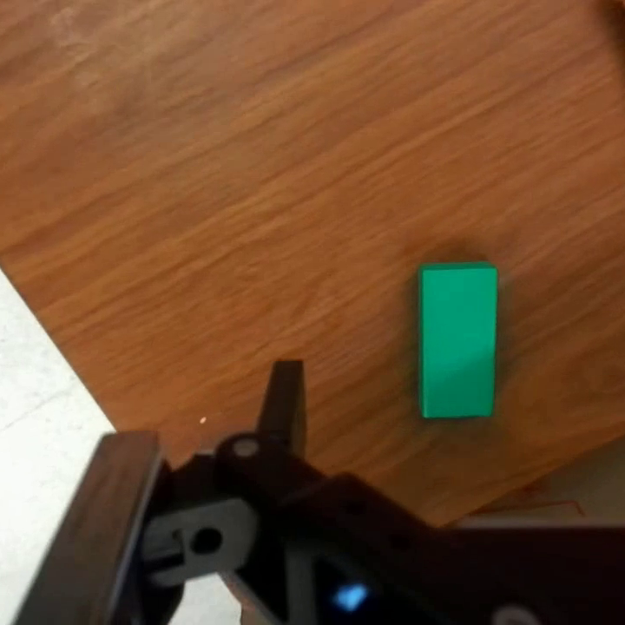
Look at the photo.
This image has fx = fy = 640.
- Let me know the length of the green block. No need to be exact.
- The span of the green block along its longest direction is 7 cm.
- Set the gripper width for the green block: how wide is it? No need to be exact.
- The physical width of the green block comes out to 3 cm.
